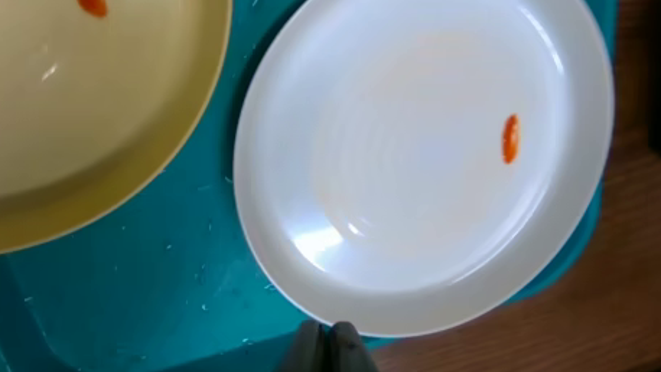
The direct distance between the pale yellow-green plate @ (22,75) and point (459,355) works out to 27.2 cm.
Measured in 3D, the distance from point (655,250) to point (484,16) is 21.4 cm.
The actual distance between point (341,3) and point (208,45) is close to 5.6 cm.
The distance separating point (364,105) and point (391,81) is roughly 1.7 cm.
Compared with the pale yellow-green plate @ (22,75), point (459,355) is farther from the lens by 13.1 cm.
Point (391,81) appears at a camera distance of 21.2 cm.
